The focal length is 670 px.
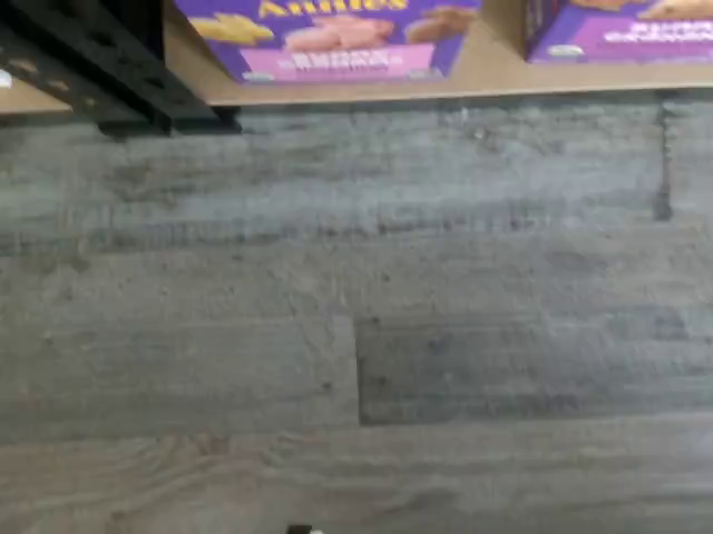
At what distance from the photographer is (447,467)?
1.672 feet

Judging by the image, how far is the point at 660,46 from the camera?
401 mm

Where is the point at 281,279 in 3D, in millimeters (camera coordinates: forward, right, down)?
(517, -65, 0)

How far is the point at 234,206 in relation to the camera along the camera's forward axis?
519mm

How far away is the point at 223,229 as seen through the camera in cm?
51.9

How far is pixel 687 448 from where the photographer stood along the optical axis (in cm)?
50.1

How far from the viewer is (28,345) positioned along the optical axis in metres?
0.523

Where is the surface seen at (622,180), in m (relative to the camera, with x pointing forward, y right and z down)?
(0.507, 0.192, -0.074)

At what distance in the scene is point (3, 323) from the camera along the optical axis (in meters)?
0.524

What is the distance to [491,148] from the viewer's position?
1.678ft

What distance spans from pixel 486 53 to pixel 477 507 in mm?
326

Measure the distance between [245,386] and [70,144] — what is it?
0.762ft

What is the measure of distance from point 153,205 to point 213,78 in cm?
12.5

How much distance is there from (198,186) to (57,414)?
20.7cm

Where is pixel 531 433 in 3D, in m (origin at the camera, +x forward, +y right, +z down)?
(0.507, 0.125, 0.116)

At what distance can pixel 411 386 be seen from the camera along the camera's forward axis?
51.1cm

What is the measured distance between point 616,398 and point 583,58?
0.810 ft

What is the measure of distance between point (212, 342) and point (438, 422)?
18.4 centimetres
